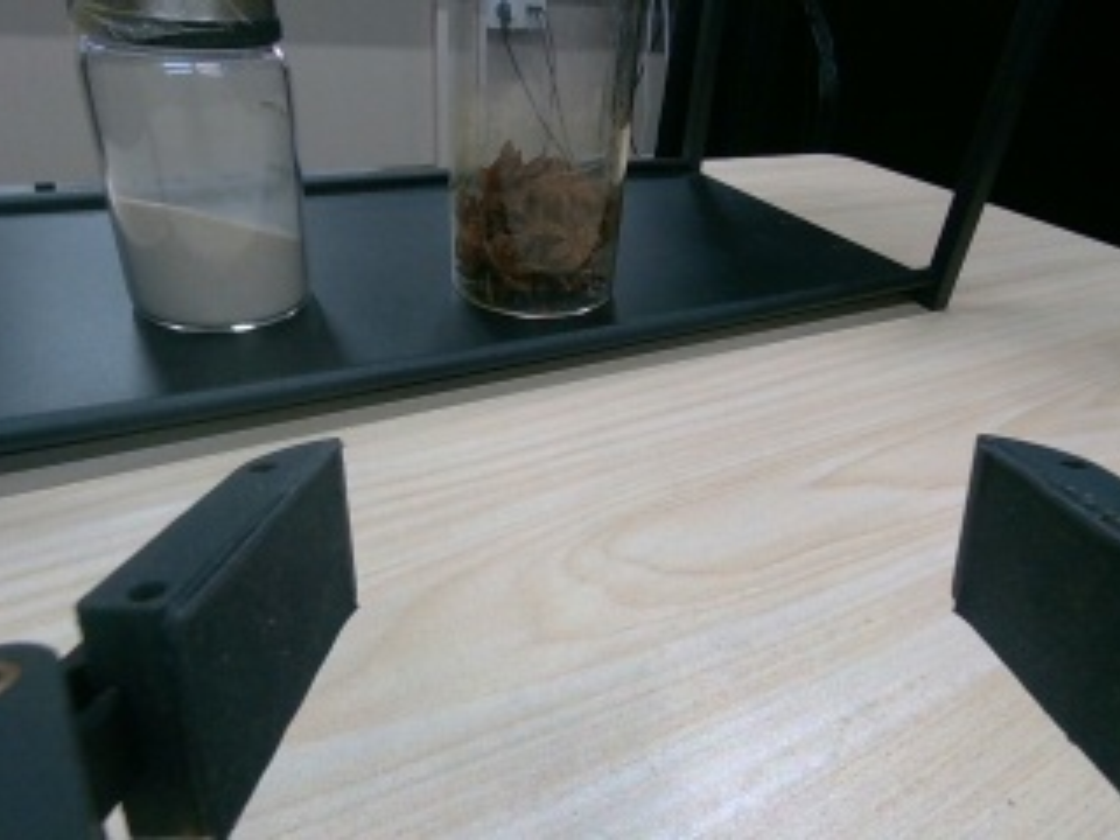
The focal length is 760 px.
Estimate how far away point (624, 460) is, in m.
0.226
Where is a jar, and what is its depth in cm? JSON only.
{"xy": [183, 75], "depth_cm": 20.8}
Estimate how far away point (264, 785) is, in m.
0.133
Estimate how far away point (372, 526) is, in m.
0.191
